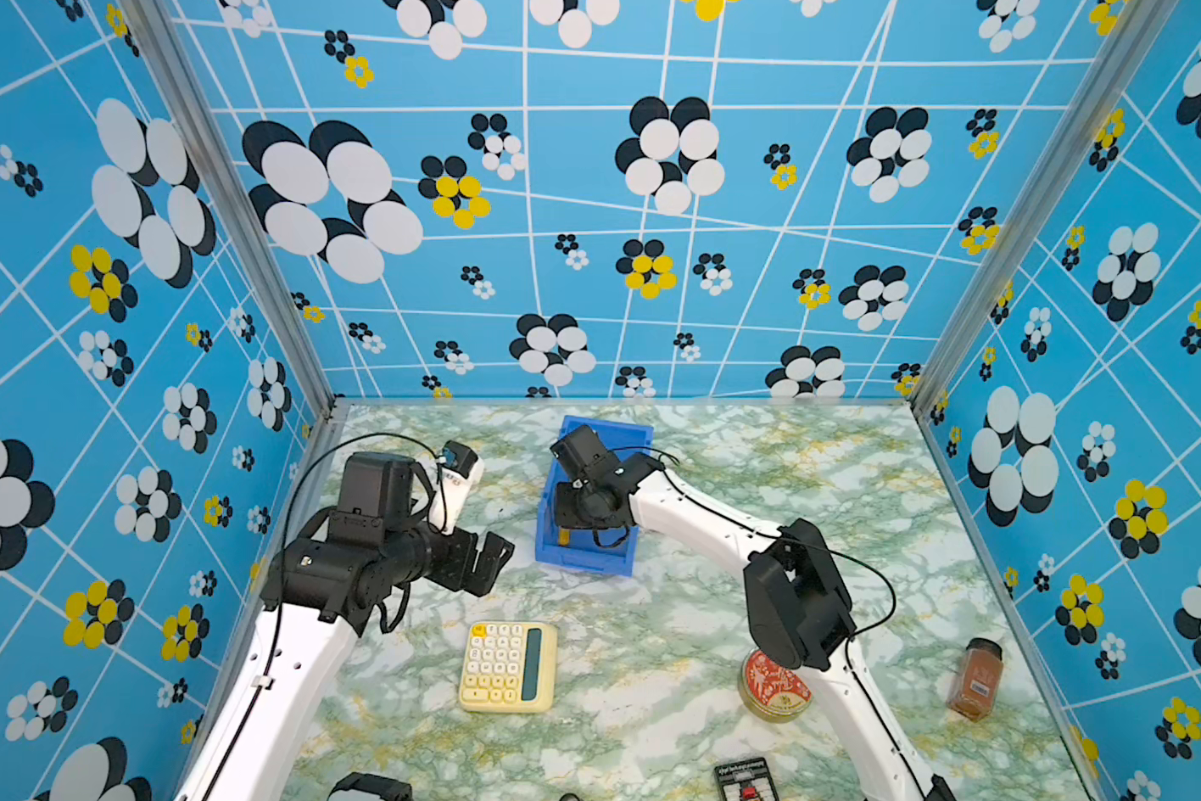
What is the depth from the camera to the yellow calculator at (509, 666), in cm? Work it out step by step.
Edges: (461, 666), (557, 666)
Real size ≈ 13.4 cm
Size in pixels = 557 − 461 = 96 px
Focal length ≈ 620 px
Depth = focal length × real size ÷ size in pixels = 620 × 13.4 ÷ 96 = 86.5 cm
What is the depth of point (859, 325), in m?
1.13
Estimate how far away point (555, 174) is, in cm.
92.7
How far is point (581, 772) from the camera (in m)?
0.81
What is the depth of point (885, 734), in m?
0.64
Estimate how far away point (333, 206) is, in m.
0.95
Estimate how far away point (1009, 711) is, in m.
0.85
